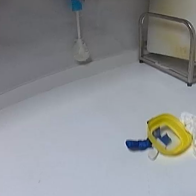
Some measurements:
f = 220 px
Prompt: Would you say the metal rack at x=192, y=52 sits under 1 m away from the camera? (Y/N)
Response: Y

Prompt: The blue scrap at x=137, y=145: less than 0.5 m from camera? (Y/N)
Response: Y

Prompt: whether the crumpled white wrapper at x=195, y=132 is farther from the viewer than the surface at x=124, y=82
(Y/N)
Response: N

Prompt: depth from camera for the surface at x=129, y=21
No need to be exact. Use a full sentence.
Response: The camera sees the surface at x=129, y=21 at a depth of 0.64 m.

